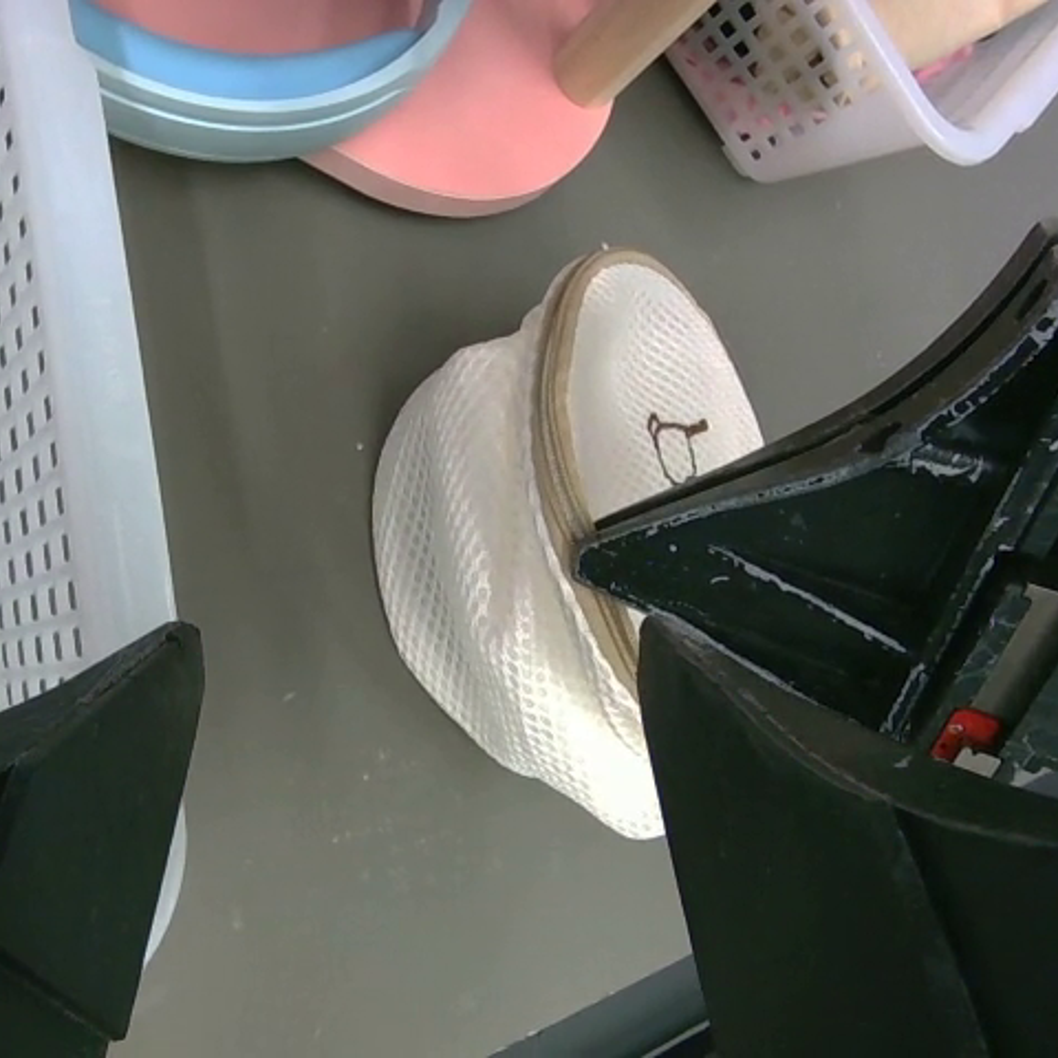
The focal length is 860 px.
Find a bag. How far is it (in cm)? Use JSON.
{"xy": [558, 424], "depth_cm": 24.1}
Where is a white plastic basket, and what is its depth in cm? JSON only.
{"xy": [803, 87], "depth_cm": 36.0}
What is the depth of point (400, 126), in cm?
31.0
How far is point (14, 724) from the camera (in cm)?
9.7
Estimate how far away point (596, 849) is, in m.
0.338
